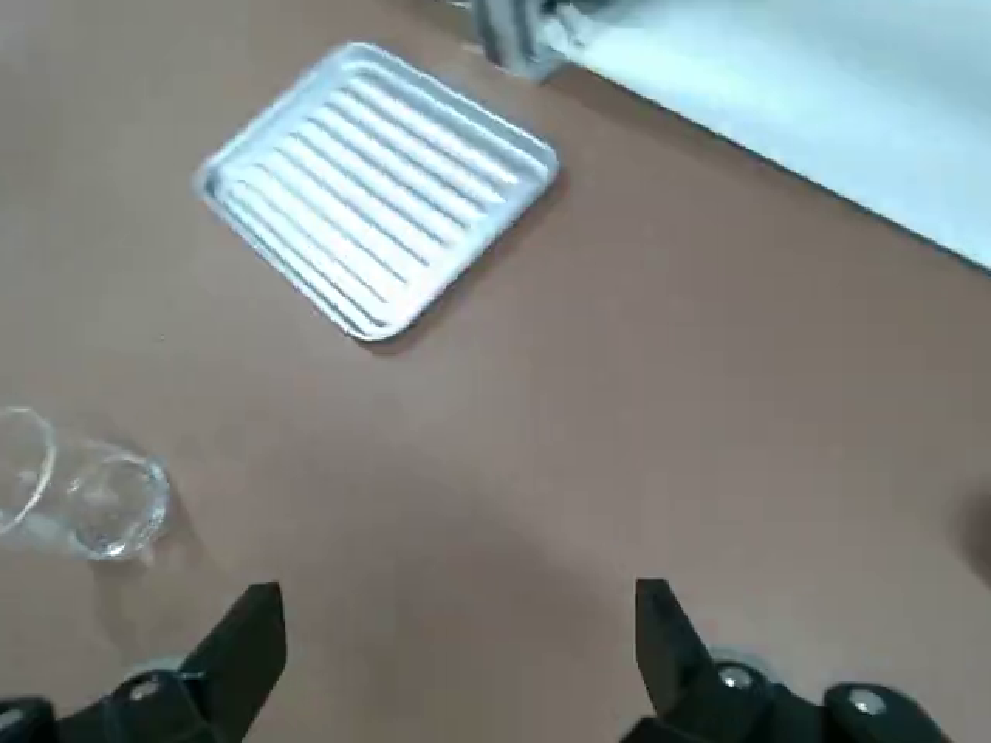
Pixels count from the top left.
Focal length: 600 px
Question: is the ribbed metal tray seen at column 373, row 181 more right than the gripper fingers
Yes or no?
Answer: No

Question: how far ahead of the gripper tips is the ribbed metal tray along its axis
Round it. Write numbers in words.
Answer: Thirty-four centimetres

Question: Which one, up or down in the camera frame, makes the tool point straight at the ribbed metal tray?
Answer: Up

